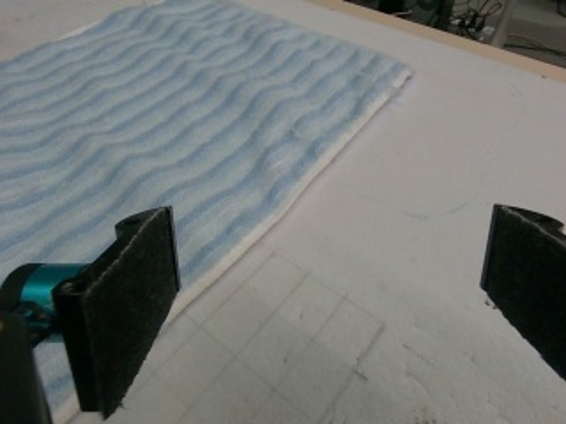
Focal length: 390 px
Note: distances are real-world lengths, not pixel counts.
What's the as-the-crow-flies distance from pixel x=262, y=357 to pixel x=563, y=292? I get 10.6 centimeters.
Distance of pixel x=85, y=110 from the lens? About 25.6 centimeters from the camera.
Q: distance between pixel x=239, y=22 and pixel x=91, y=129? Approximately 18.3 centimeters.
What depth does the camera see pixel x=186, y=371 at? The depth is 14.5 centimeters.
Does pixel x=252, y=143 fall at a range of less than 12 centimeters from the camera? Nope
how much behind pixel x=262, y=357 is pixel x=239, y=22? Estimated 20.3 centimeters.
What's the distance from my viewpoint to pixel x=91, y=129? About 24.2 centimeters.
